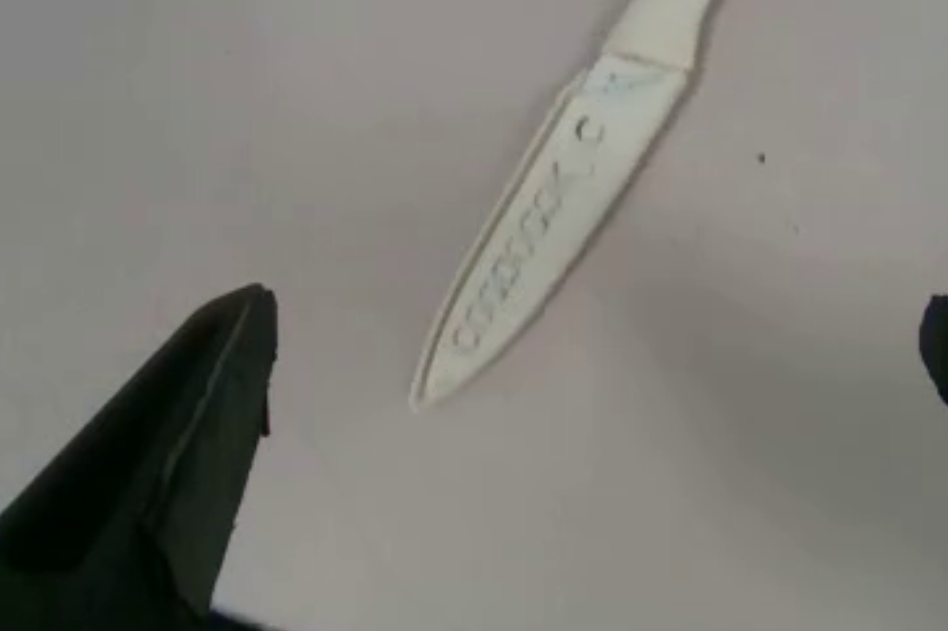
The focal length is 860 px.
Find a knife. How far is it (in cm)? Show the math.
Location: (572, 200)
Opposite edges: (555, 99), (646, 157)
Span in the image = √((646 - 555)² + (157 - 99)²) = 108 px
Actual span ≈ 3.1 cm
Distance = focal length · actual span / span in the image = 860 · 3.1 / 108 = 24.7 cm
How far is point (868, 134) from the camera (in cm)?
23.6
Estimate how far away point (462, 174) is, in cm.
25.6
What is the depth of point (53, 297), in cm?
27.9
